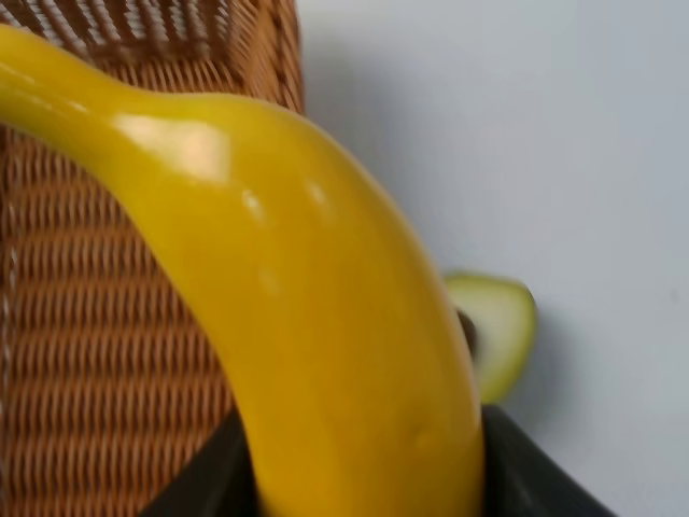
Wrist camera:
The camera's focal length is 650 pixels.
Need depth of the spot at (155, 35) from the camera.
A. 134.4 centimetres
B. 69.5 centimetres
C. 36.0 centimetres
C. 36.0 centimetres
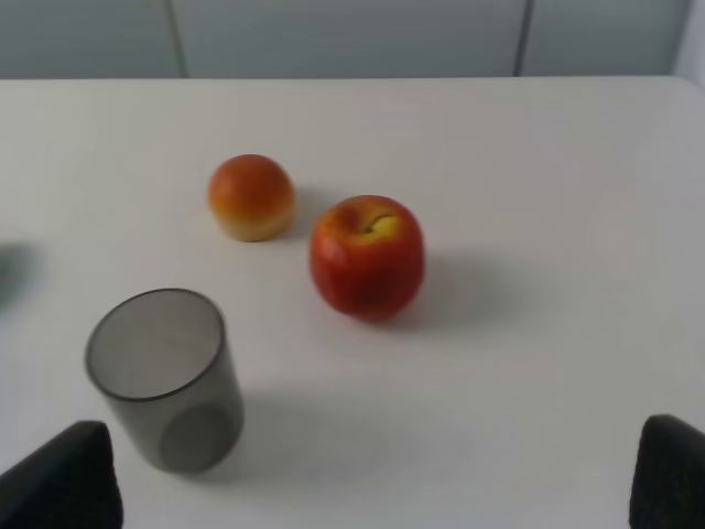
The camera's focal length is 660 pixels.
Need depth of the spot at (217, 416) from the camera.
A. 23.0 centimetres
B. 86.6 centimetres
C. 55.7 centimetres
D. 35.8 centimetres
D. 35.8 centimetres
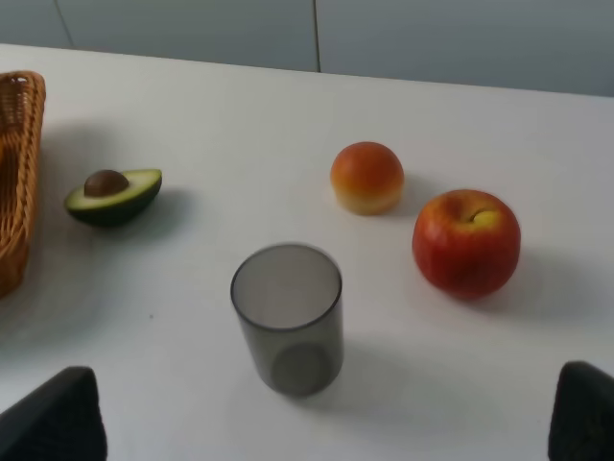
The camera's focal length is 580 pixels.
Need depth of the spot at (547, 119) from the camera.
A. 110.6 centimetres
B. 60.5 centimetres
C. 33.1 centimetres
B. 60.5 centimetres
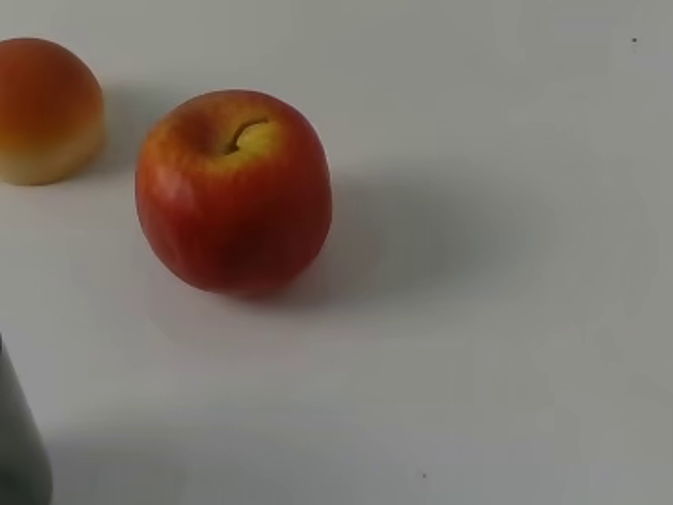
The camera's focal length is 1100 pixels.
Need depth of the spot at (425, 272) from the camera.
A. 46.8 centimetres
B. 187.6 centimetres
C. 93.7 centimetres
A. 46.8 centimetres
